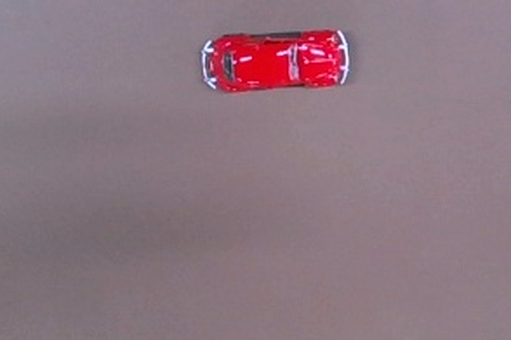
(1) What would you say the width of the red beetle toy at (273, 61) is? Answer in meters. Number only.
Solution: 0.04
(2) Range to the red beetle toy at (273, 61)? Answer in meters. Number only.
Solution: 0.53
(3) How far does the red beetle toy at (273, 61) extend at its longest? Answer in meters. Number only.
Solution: 0.12
